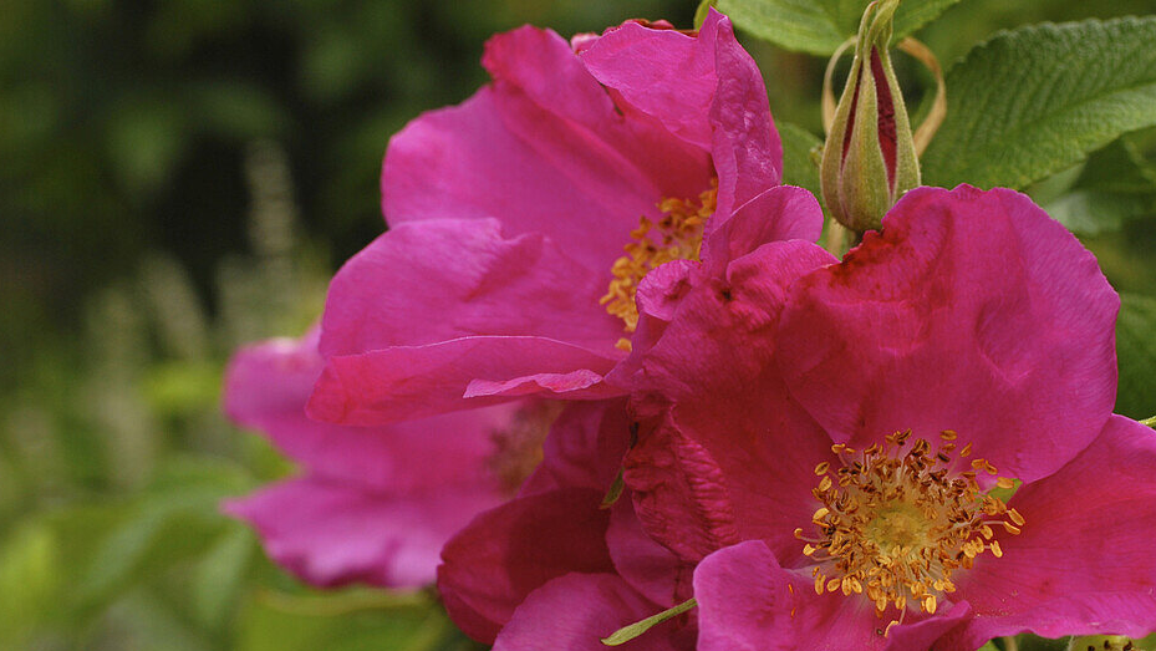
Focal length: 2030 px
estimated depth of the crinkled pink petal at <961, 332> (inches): 9.9
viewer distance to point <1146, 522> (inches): 9.6
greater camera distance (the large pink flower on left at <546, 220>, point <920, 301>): large pink flower on left at <546, 220>
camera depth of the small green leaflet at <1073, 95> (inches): 11.7
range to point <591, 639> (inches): 10.1
